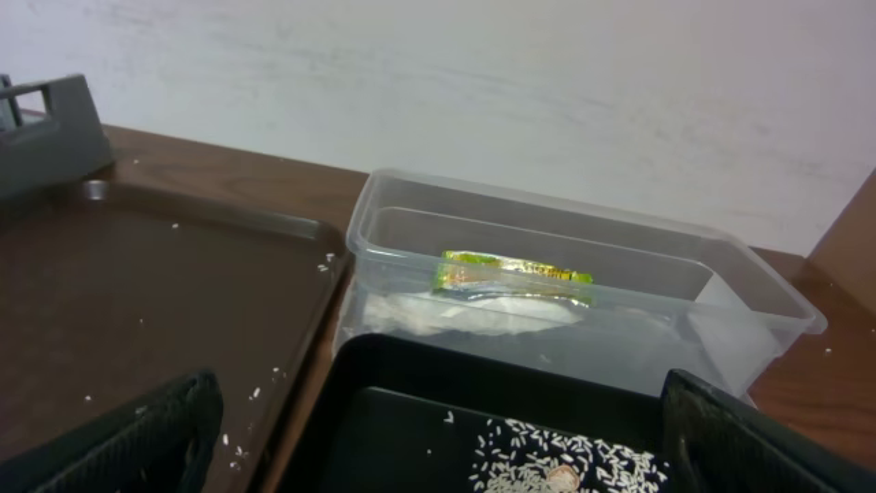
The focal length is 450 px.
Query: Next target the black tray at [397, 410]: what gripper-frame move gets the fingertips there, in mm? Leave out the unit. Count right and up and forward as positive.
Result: [-25, -149, 148]
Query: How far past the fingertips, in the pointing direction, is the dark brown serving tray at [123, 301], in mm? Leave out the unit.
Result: 207
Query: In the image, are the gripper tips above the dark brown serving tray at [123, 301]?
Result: no
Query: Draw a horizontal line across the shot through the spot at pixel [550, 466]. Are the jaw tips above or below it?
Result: above
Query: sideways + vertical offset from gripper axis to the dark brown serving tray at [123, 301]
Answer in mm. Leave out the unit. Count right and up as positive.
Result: [-232, -104]
